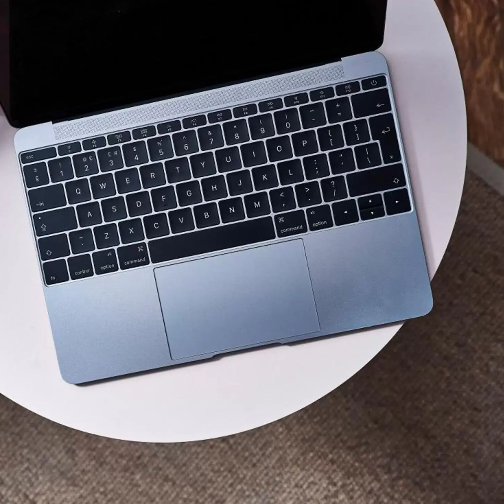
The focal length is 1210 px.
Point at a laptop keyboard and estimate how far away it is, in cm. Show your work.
Pixel: (217, 179)
Endpoints: (35, 219), (396, 142)
Apparent size = sqrt((396 - 35)^2 + (219 - 142)^2) = 369 px
True size ≈ 27.1 cm
Depth = focal length * true size / apparent size = 1210 * 27.1 / 369 = 88.9 cm
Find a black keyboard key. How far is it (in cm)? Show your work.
Pixel: (212, 240)
Endpoints: (149, 252), (272, 227)
Apparent size = sqrt((272 - 149)^2 + (252 - 227)^2) = 126 px
True size ≈ 9.2 cm
Depth = focal length * true size / apparent size = 1210 * 9.2 / 126 = 88.3 cm
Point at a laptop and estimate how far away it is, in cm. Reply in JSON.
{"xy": [205, 118], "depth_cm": 88.6}
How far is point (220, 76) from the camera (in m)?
0.876
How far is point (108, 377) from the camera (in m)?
0.908
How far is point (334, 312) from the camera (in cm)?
88.5
